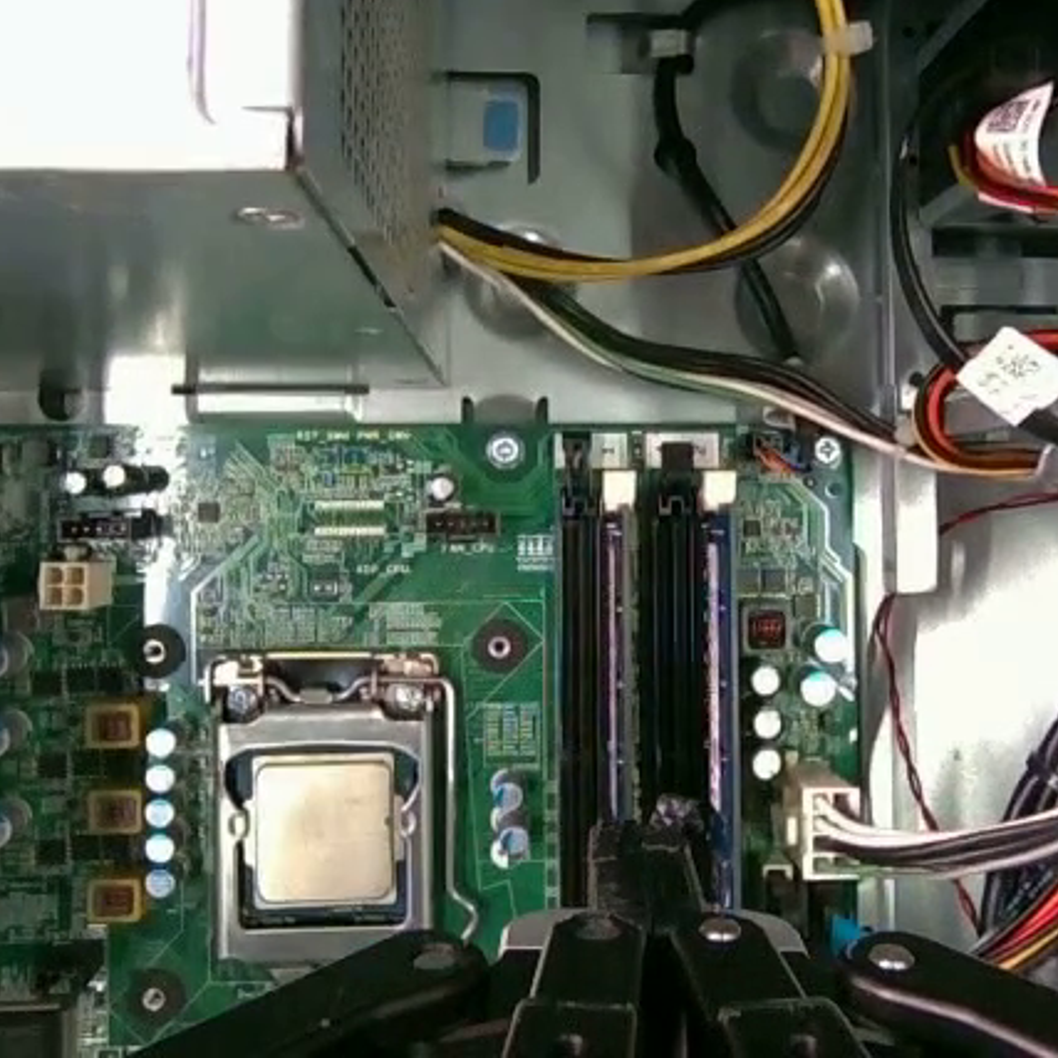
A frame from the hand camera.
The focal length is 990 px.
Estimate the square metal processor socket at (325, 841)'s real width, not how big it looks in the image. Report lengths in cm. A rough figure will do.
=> 3 cm
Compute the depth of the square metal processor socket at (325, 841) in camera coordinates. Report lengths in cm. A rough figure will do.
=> 21 cm
